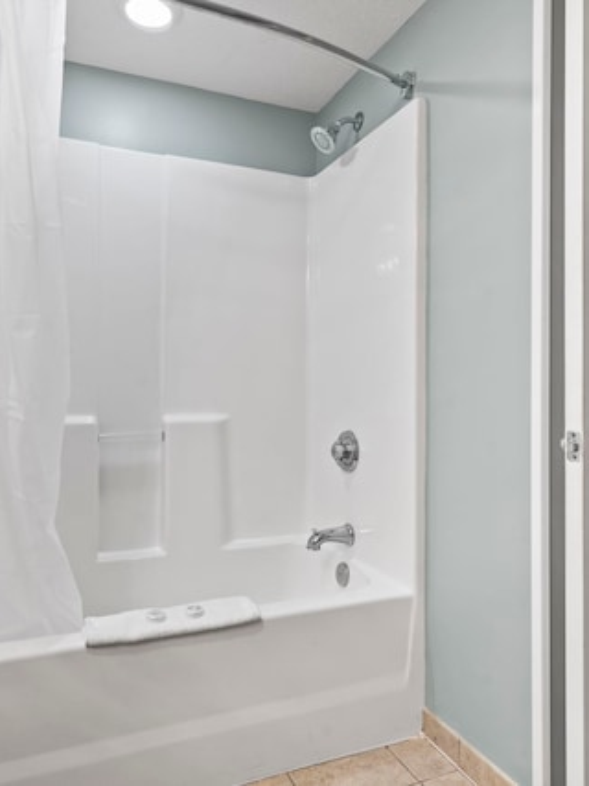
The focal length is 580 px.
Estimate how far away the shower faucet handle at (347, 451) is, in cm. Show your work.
Edge pixels: (348, 429), (348, 473)
Actual size ≈ 16.1 cm
Size in the image = 473 − 429 = 44 px
Depth = focal length × actual size ÷ size in the image = 580 × 16.1 ÷ 44 = 212.2 cm
